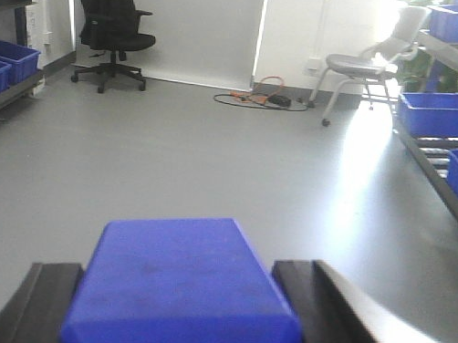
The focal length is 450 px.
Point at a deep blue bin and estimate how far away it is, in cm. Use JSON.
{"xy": [179, 317], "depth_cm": 7.9}
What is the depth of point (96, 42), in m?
3.335
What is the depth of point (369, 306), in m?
0.090
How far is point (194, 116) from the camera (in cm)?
315.8
